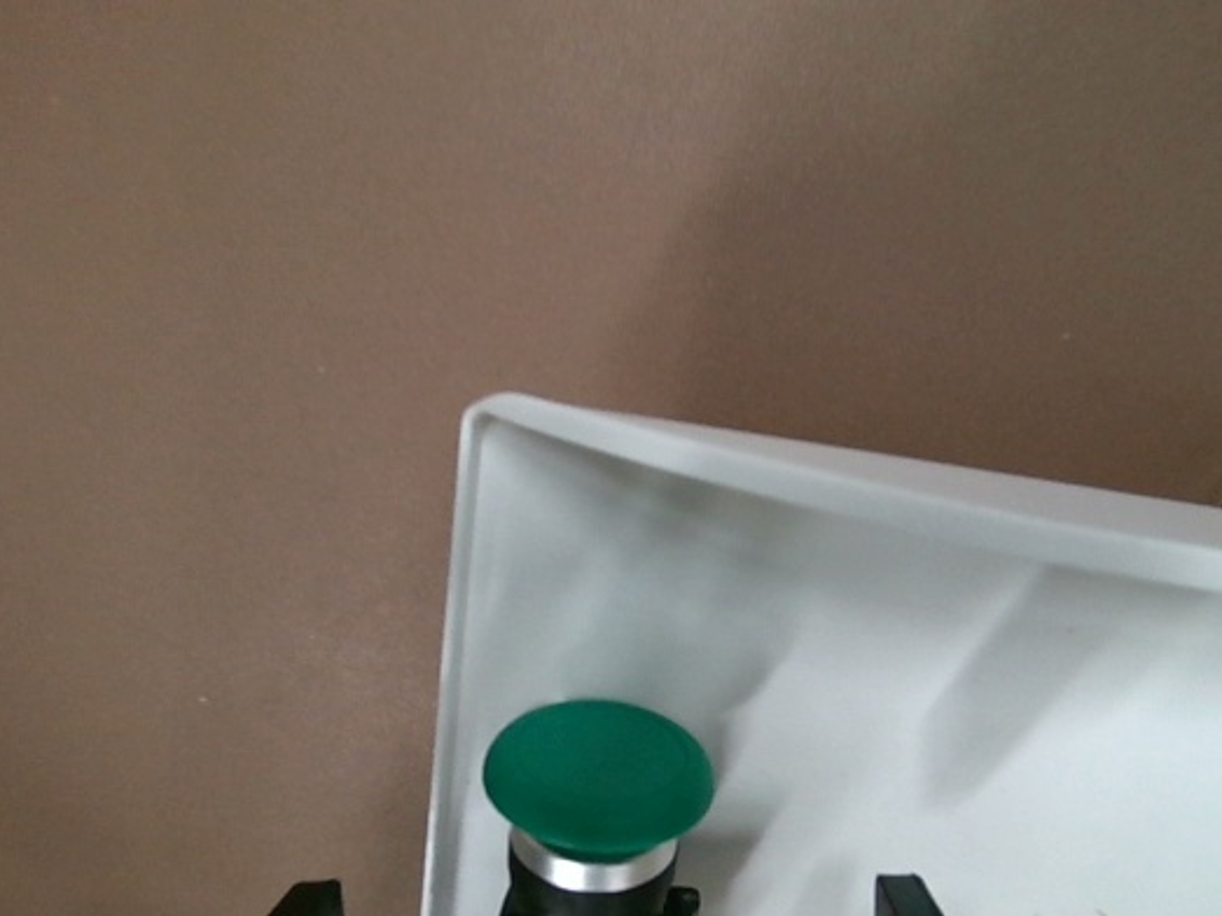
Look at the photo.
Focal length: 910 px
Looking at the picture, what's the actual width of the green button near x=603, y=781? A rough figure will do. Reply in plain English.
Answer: To fit around the green button near x=603, y=781, the fingers should spread 4 cm.
